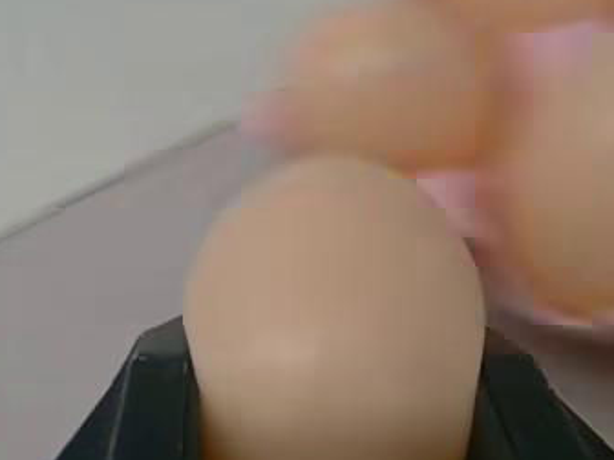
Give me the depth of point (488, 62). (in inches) about 5.1 inches
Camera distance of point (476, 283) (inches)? about 3.5 inches
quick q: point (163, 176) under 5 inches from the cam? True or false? false
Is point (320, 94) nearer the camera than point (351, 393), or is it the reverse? point (351, 393)
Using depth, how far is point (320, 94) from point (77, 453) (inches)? about 3.2 inches
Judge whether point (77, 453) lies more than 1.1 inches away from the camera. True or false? true
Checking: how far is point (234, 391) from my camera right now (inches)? about 2.8 inches
